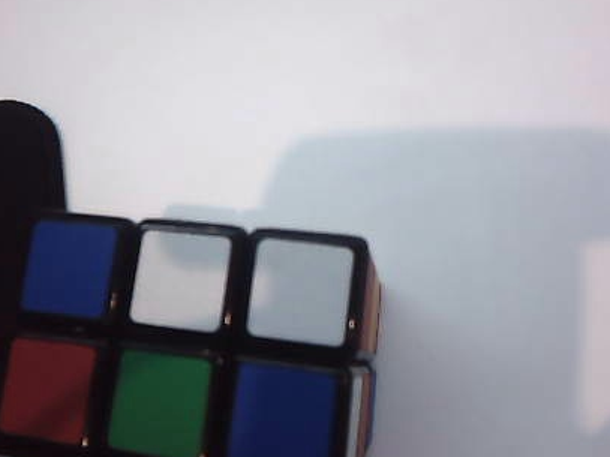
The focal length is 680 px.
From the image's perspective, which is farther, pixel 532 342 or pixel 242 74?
pixel 242 74

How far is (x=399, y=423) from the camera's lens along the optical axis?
0.15 m

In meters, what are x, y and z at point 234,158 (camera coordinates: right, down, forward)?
(-0.018, -0.018, 0.170)

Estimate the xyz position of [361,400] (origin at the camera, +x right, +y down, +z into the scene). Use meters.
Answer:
(0.010, 0.029, 0.117)

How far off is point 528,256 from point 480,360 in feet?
0.08

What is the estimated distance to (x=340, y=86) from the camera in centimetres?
17.0

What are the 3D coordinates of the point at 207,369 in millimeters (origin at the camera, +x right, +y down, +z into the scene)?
(-15, 21, 102)

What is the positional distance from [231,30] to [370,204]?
0.06 m

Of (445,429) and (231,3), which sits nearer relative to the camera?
(445,429)

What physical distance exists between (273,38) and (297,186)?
0.131 ft

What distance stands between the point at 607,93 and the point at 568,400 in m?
0.07

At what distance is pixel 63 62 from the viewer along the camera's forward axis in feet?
0.60

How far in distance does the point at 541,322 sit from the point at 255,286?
3.05 inches

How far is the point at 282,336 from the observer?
4.05 inches

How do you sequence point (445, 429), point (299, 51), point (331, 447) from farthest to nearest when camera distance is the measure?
point (299, 51)
point (445, 429)
point (331, 447)

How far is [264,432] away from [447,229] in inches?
3.04

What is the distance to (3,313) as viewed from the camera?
0.17m

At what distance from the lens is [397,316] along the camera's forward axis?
15.7cm

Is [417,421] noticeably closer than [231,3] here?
Yes

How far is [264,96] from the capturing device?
17.2 cm

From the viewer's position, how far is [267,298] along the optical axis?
104 mm

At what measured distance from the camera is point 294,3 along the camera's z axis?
17.6cm

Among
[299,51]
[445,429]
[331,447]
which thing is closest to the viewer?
[331,447]
